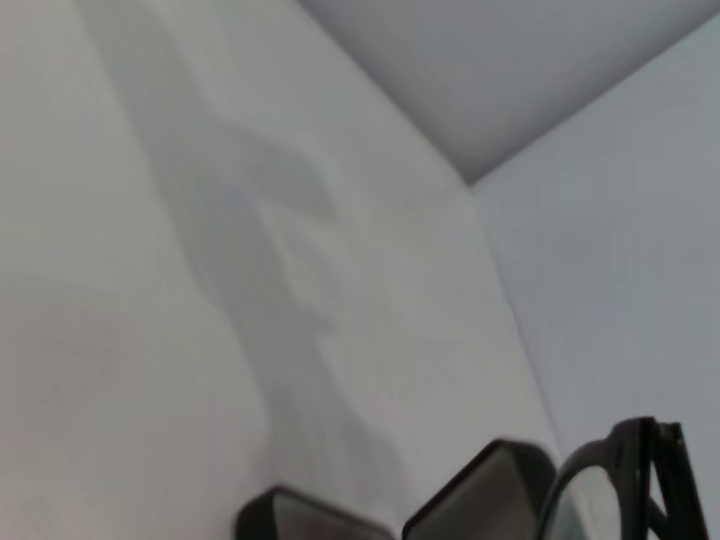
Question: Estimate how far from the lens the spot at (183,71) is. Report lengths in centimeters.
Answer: 45.4 centimeters

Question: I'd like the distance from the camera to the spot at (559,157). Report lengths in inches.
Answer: 27.9 inches

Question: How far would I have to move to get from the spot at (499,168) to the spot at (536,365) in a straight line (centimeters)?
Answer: 17.2 centimeters

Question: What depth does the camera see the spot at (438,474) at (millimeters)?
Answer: 451 millimeters

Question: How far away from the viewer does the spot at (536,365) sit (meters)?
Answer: 0.661 meters

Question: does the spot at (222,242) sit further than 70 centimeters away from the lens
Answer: no

